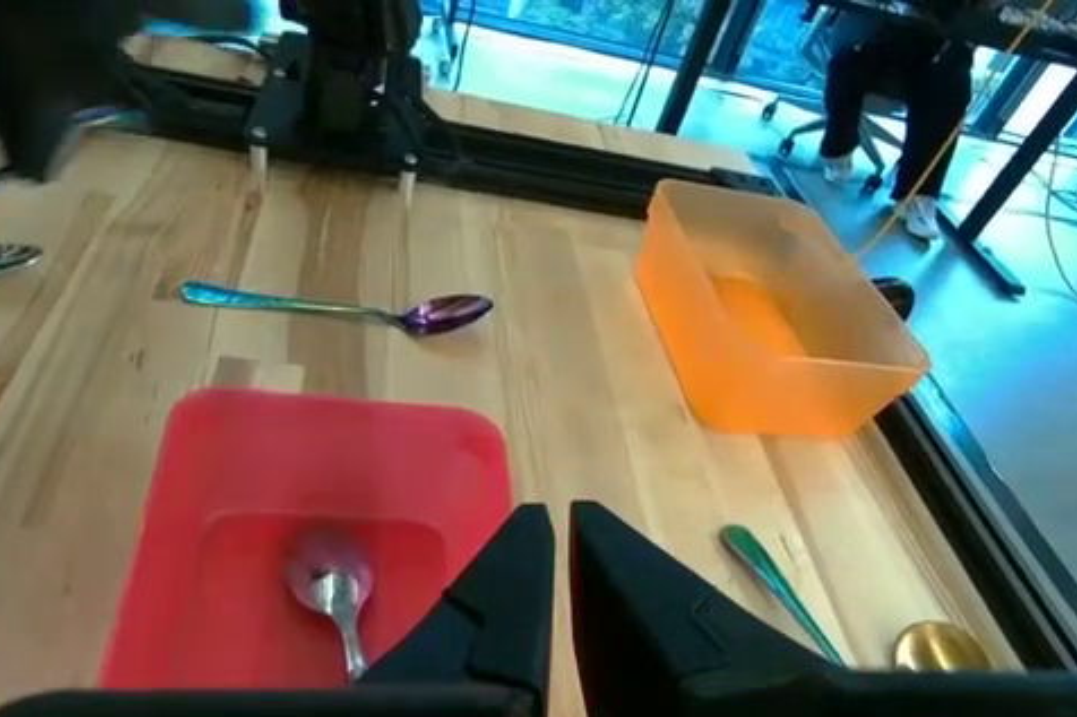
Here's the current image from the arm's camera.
What would you say the width of the orange bin at (806, 315) is? A rough figure will do. Write numbers in words.
Answer: twenty-one centimetres
what is distance of the shiny silver spoon at (329, 573) to the camera
A rough figure will do. Write numbers in words.
Answer: thirty centimetres
